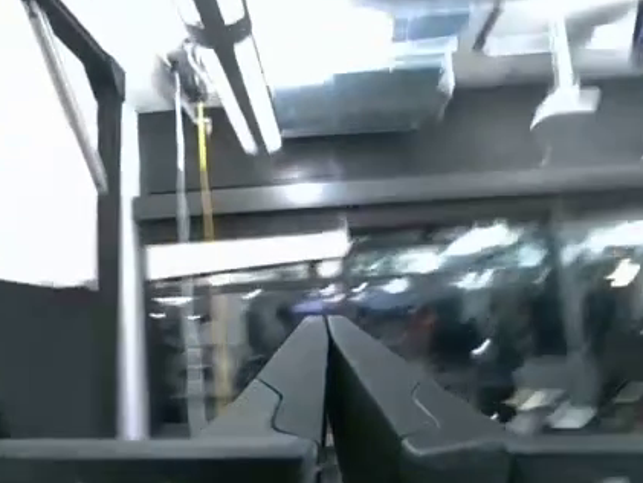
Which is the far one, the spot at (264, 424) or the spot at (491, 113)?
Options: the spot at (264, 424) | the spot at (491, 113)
the spot at (491, 113)

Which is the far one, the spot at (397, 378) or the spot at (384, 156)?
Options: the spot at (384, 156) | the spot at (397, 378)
the spot at (384, 156)

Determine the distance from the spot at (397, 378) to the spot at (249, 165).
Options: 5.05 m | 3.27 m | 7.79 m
3.27 m

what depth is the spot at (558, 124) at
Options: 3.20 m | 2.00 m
3.20 m

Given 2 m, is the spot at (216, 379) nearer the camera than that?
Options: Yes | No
No

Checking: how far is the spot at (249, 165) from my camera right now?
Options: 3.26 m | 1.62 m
3.26 m

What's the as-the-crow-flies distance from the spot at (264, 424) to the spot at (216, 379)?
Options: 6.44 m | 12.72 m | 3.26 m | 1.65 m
3.26 m

